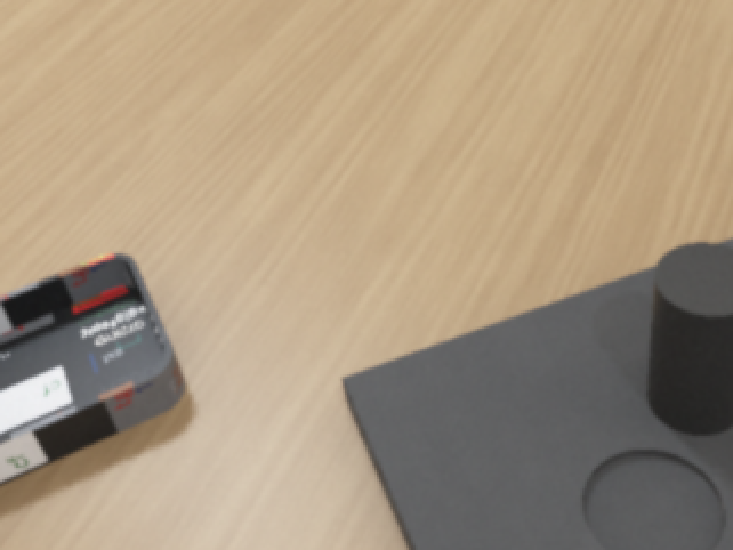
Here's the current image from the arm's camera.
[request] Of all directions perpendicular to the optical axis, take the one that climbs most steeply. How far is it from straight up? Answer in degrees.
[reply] approximately 44 degrees
